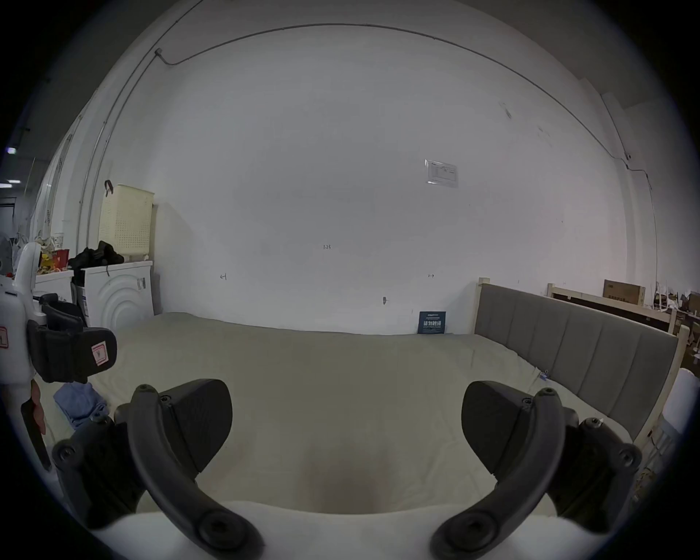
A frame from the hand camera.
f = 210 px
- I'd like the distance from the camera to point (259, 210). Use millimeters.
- Depth: 1090mm.
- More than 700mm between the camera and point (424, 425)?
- No.
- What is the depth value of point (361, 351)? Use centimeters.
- 86.8cm, roughly.
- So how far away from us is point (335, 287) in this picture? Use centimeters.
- Roughly 114.3cm.
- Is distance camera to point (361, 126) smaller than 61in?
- Yes.
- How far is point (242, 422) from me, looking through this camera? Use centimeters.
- I'd say 38.4cm.
